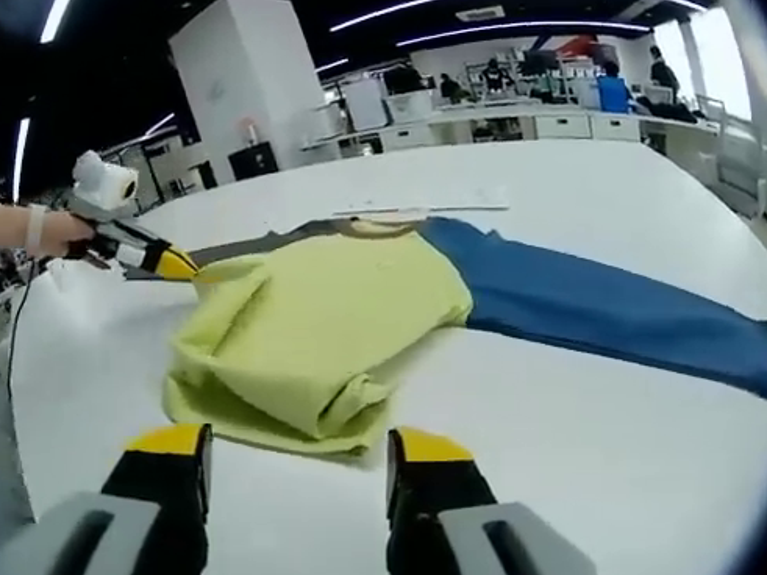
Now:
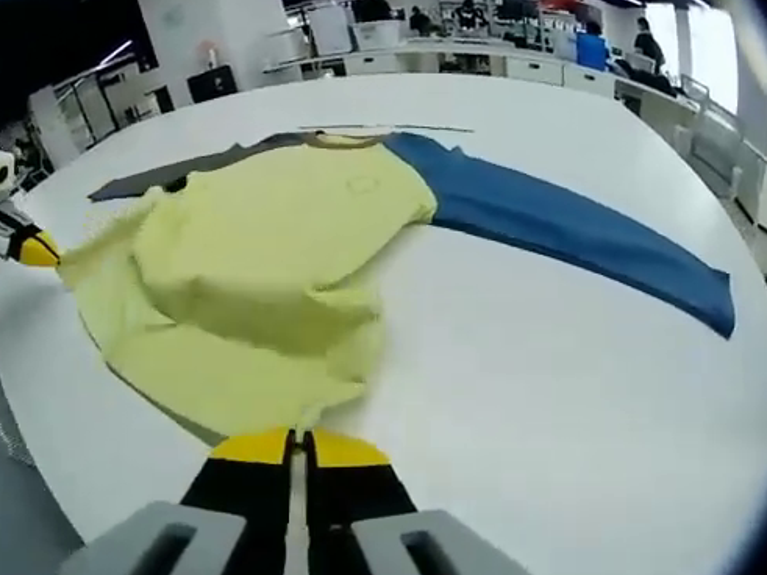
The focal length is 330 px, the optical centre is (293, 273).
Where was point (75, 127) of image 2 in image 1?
hidden
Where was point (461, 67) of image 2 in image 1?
[493, 132]
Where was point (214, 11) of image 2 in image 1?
[253, 87]
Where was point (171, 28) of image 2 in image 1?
[211, 103]
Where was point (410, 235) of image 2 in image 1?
[440, 337]
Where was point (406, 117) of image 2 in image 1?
[441, 198]
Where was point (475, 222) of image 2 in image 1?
[512, 320]
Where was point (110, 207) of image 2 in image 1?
[144, 289]
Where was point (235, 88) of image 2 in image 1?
[275, 166]
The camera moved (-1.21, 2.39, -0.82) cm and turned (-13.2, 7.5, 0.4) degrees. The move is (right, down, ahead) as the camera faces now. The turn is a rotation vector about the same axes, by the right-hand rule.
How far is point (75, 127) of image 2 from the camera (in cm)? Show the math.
Match in image 1: hidden, so can't triangulate
Depth: about 475.4 cm
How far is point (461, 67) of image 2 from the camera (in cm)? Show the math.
Match in image 1: (493, 132)
Lens distortion: too large to triangulate
Depth: about 355.3 cm
